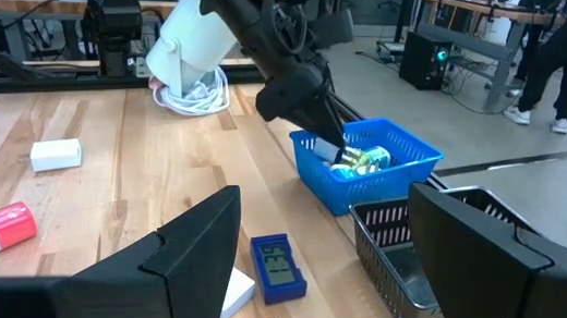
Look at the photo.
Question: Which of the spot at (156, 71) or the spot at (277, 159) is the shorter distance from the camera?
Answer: spot at (277, 159)

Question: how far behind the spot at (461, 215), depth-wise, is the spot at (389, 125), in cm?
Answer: 38.6

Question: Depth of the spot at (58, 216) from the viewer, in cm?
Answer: 36.5

